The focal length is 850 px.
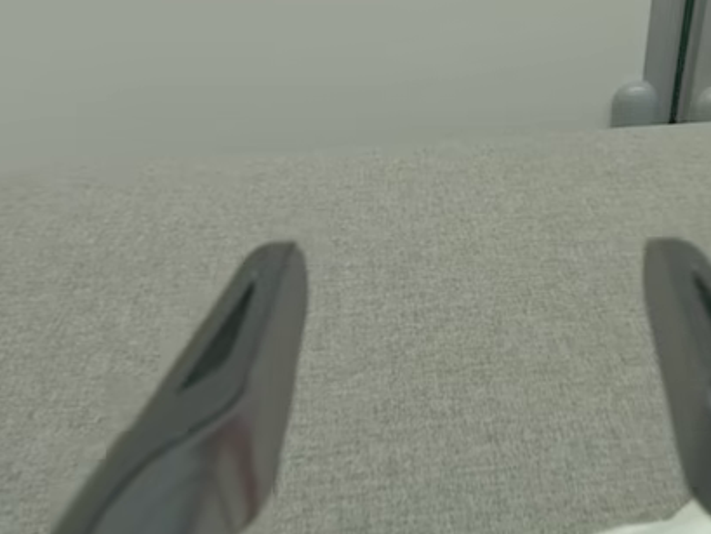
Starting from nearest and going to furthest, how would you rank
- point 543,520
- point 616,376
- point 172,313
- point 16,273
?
point 543,520
point 616,376
point 172,313
point 16,273

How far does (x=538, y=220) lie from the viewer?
0.333m

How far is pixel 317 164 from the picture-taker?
15.56 inches

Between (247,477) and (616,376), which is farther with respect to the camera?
(616,376)

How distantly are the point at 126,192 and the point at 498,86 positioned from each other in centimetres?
40.9

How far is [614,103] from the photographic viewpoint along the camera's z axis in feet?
2.365

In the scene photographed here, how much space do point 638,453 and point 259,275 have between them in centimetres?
16.6

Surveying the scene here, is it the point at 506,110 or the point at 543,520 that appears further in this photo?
the point at 506,110

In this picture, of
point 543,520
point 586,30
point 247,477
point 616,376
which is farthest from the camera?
point 586,30

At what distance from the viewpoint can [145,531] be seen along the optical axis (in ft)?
0.239

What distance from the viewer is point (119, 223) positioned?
36.9 centimetres

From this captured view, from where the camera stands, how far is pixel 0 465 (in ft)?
0.856

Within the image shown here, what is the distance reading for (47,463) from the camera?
0.259m

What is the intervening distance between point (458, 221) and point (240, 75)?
42.7cm

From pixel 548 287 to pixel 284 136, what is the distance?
1.609 ft

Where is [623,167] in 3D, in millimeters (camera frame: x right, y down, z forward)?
(118, -43, 364)

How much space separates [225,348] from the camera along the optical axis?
9.2cm

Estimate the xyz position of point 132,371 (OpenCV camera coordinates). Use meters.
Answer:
(-0.068, 0.032, 0.285)

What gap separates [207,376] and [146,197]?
310mm

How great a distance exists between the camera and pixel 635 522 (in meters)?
0.213

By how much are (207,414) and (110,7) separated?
26.18 inches

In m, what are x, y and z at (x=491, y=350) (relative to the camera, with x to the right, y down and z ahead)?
(0.043, 0.026, 0.270)
